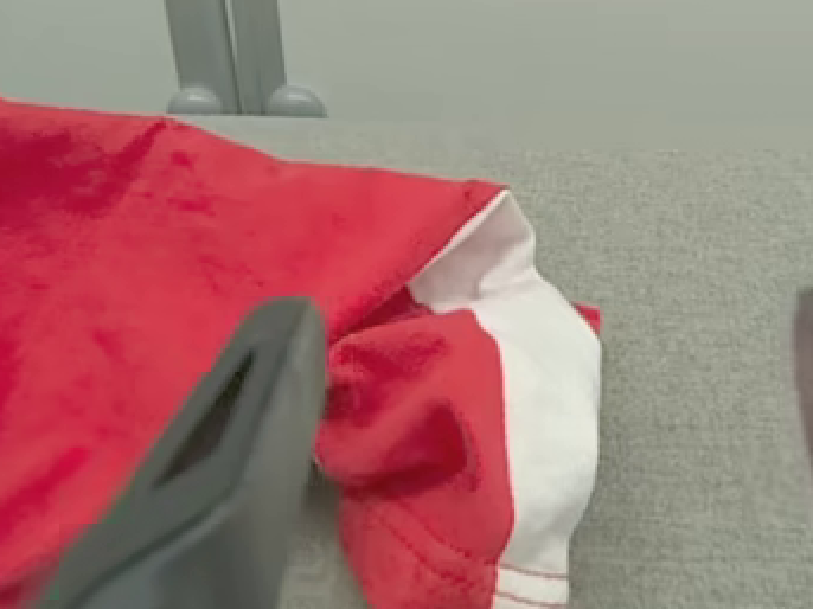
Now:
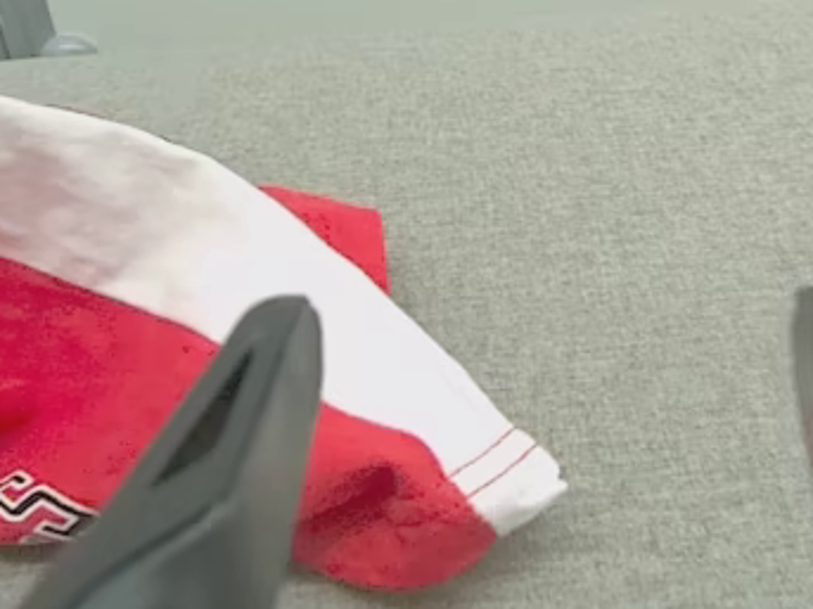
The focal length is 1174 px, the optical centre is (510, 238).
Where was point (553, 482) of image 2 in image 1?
out of view
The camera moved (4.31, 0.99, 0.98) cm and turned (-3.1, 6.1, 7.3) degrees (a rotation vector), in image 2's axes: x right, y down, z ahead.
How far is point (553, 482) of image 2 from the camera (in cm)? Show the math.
In image 1: out of view, so can't triangulate
Estimated depth ≈ 21.4 cm
